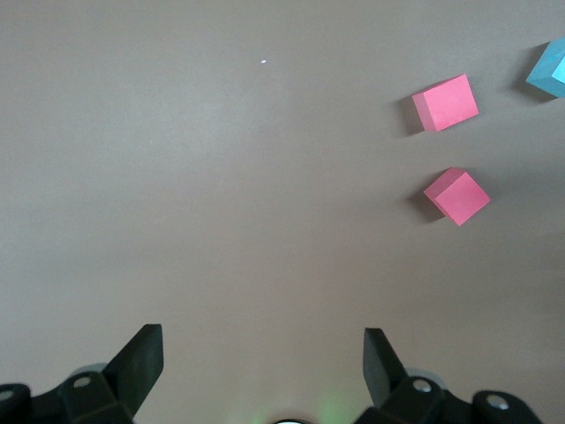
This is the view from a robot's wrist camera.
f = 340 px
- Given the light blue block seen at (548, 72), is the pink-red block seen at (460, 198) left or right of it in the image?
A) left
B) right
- A
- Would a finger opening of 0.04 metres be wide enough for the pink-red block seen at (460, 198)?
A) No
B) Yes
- A
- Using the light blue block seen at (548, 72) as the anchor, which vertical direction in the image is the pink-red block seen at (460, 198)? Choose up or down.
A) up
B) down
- B
